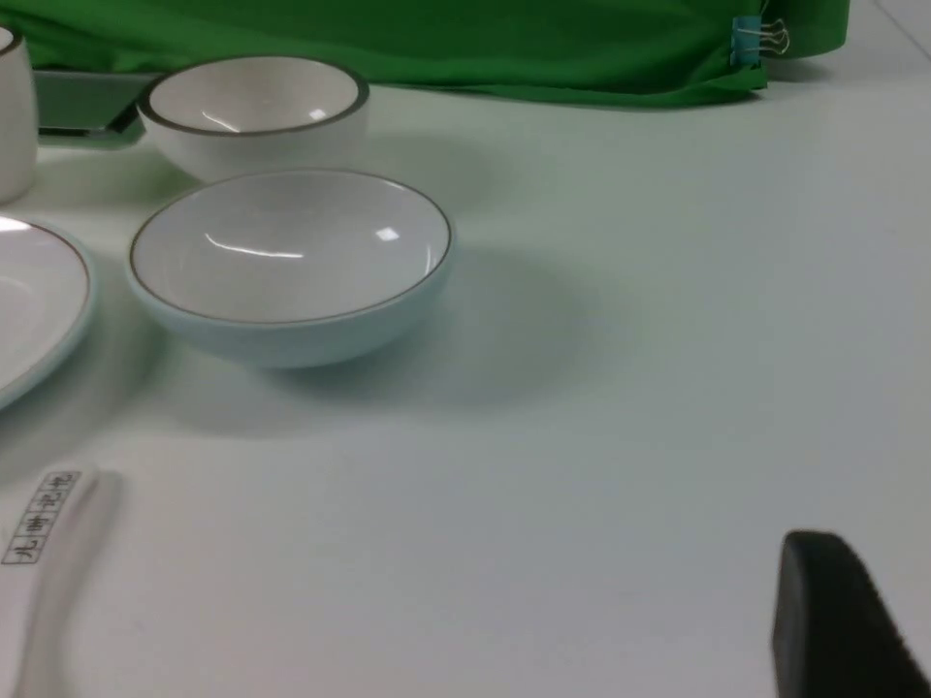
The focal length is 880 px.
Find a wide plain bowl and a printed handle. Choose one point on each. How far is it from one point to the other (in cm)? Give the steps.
Wide plain bowl: pixel (291, 262), depth ≈ 43.4 cm
Printed handle: pixel (20, 572), depth ≈ 26.8 cm
Offset in the image plane ≈ 11.7 cm
Depth offset = 43.4 − 26.8 = 16.6 cm
Distance = √(offset in the image plane² + depth offset²) = √(11.7² + 16.6²) = 20.3 cm
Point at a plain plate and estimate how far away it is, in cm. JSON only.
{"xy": [0, 309], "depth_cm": 37.2}
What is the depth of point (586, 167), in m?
0.54
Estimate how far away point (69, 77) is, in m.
0.60
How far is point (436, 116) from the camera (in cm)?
59.1
